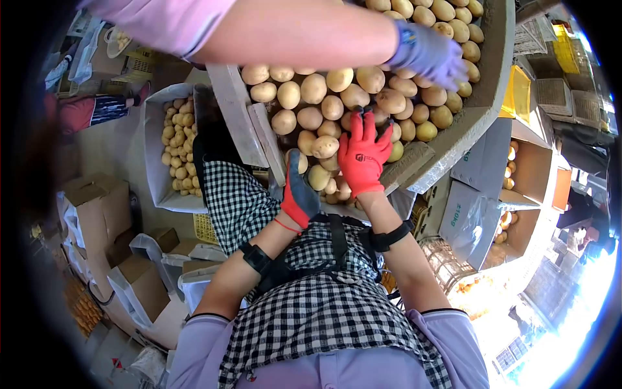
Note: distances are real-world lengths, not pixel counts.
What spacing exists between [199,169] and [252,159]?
233 millimetres

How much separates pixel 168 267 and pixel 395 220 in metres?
1.567

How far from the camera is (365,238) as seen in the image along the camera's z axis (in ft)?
1.277

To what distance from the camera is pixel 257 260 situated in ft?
1.059

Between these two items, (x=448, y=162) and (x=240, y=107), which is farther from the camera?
(x=448, y=162)

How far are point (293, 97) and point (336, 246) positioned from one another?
0.309 m

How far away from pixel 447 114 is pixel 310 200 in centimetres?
34.7

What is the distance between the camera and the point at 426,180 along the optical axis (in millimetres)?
355

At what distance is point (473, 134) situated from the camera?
0.305 meters

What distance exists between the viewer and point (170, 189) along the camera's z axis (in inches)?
28.17

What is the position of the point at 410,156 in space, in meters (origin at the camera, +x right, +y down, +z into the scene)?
(0.192, -0.065, 0.395)

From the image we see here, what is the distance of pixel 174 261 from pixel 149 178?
810mm

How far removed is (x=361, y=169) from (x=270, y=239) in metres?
0.212

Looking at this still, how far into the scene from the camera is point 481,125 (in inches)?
11.59

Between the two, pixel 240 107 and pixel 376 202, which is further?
pixel 376 202

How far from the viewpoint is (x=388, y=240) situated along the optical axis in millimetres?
338

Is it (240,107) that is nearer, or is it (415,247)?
(240,107)

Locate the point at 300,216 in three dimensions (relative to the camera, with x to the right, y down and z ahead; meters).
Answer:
(-0.040, 0.055, 0.372)

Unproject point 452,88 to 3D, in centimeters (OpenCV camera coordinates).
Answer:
(20.9, -15.6, 23.6)

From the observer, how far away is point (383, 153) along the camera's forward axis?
36.7cm

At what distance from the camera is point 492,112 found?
0.277 metres
